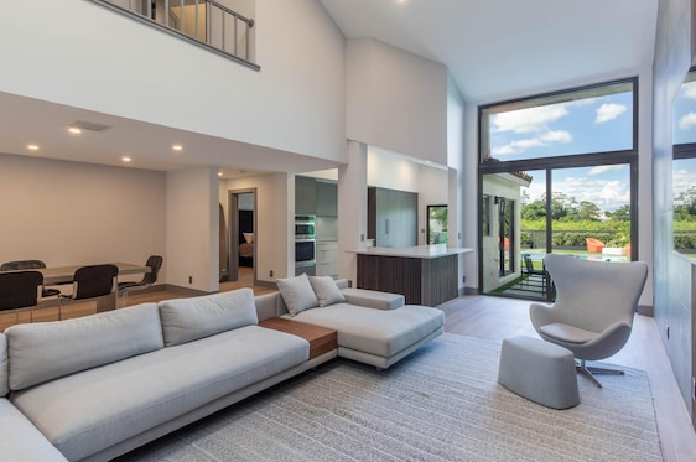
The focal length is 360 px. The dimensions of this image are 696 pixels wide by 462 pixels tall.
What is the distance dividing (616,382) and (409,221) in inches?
288

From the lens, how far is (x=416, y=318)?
11.8ft

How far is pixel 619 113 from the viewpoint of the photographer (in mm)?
5499

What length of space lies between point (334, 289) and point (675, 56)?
3.78 meters

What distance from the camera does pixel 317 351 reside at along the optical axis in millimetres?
3103

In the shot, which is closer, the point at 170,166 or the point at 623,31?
the point at 623,31

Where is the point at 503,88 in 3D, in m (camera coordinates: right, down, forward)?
(2.74, -2.51, 6.19)

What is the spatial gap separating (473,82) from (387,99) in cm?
178

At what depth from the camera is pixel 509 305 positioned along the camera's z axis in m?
5.90

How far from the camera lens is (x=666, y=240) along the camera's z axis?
11.3 feet

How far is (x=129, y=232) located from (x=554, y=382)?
7.10m

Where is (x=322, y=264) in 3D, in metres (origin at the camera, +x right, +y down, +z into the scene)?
(-0.58, 0.76, 8.20)

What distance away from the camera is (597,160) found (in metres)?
5.63

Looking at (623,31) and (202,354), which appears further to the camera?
(623,31)

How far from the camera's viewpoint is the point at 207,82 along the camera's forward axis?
3.82 meters

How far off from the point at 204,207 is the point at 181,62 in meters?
3.33

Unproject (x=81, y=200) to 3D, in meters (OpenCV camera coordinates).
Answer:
(-4.57, -0.54, 6.20)

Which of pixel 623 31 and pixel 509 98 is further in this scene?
pixel 509 98

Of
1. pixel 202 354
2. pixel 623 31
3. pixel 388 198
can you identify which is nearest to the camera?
pixel 202 354

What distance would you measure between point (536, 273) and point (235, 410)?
563 cm

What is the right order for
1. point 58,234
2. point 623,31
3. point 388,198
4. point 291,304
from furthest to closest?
point 388,198 → point 58,234 → point 623,31 → point 291,304

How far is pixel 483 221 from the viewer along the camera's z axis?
6796 mm

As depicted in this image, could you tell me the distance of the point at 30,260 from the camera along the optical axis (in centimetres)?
531
